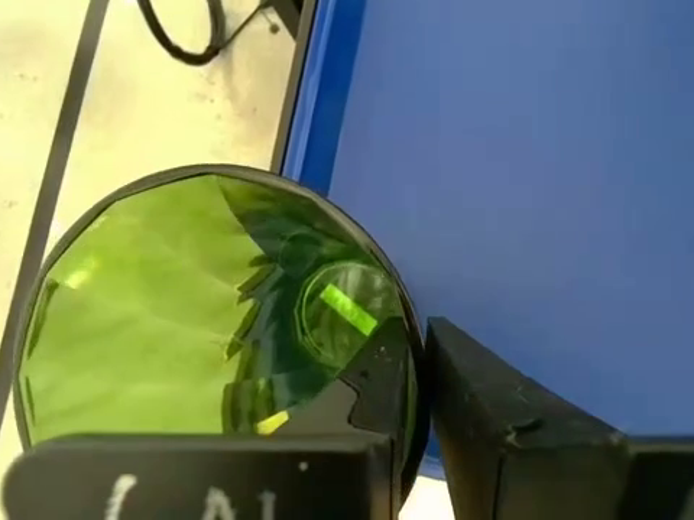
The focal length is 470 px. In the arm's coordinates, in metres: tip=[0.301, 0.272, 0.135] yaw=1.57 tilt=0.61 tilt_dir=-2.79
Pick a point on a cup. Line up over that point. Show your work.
Cup: at (219, 309)
Where the gripper would land: (457, 359)
Offset right in the image ≈ -0.058 m
Offset up in the image ≈ 0.011 m
Image right, in the arm's axes = (cos(yaw), sin(yaw)) = (cos(1.57), sin(1.57)) = (0.001, 1.000)
Image up, in the arm's axes = (-sin(yaw), cos(yaw)) = (-1.000, 0.001)
Move = offset right * image right + offset up * image up = -0.058 * (0.001, 1.000) + 0.011 * (-1.000, 0.001) = (-0.011, -0.058) m
New position = tip + move = (0.301, 0.272) + (-0.011, -0.058) = (0.290, 0.214) m
Distance to move = sqrt((-0.011)^2 + (-0.058)^2) = 0.059 m
Lined up already (within 0.02 m)? 0.059 >= 0.02, so no
